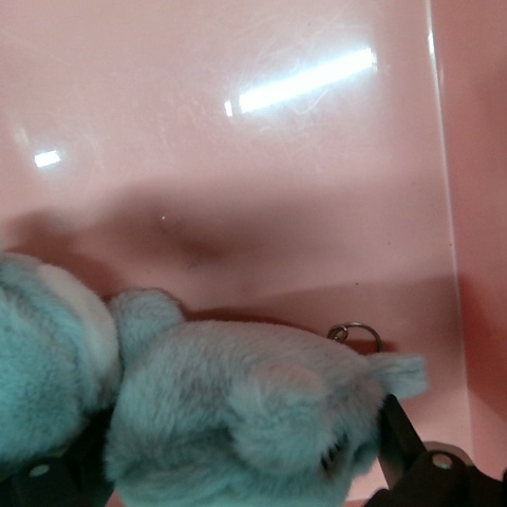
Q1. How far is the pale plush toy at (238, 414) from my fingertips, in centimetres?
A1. 5 cm

